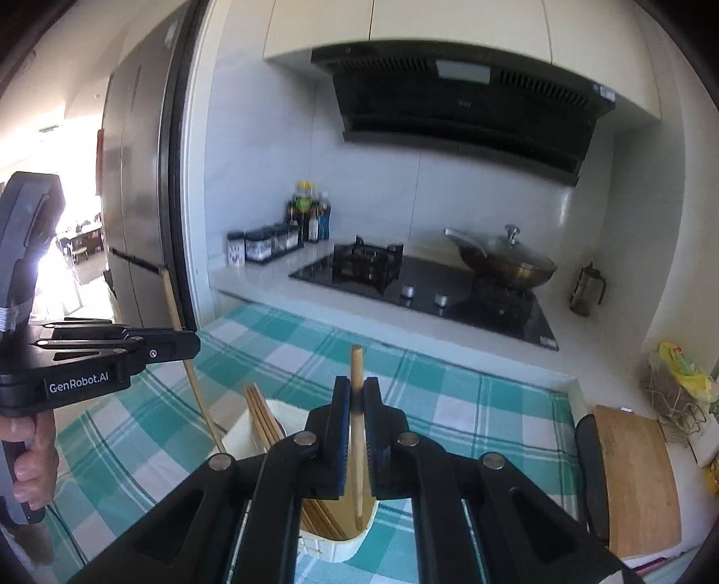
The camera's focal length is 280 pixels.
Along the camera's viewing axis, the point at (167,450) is 0.311 m out.
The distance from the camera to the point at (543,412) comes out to 0.437 m.
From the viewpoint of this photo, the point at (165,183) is 0.599 m away.
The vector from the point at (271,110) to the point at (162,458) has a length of 1.034 m.
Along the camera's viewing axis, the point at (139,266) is 0.879 m out.
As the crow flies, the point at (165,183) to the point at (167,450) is 0.702 m.
